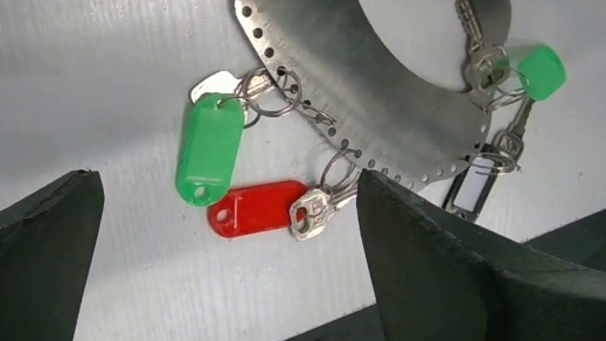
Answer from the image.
(1) If this picture were rotated 90 degrees clockwise, which of the red tag near (x=251, y=211) or the green tag near (x=216, y=119) would be further left?
Solution: The red tag
(2) Suppose the wrist-camera picture is spun 180 degrees. Of the red tag near (x=251, y=211) or the green tag near (x=216, y=119), which ends up closer to the image's top?
Solution: The red tag
